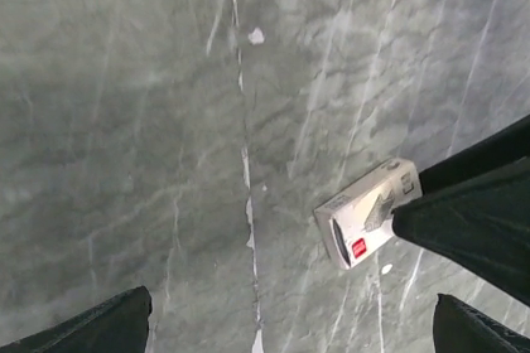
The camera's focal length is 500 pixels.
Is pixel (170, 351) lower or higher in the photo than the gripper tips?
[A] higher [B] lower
B
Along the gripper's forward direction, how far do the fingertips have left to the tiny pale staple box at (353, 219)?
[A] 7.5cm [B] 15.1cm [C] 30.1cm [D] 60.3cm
A
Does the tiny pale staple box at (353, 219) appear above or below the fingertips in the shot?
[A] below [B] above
B
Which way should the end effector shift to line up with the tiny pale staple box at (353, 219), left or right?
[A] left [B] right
B
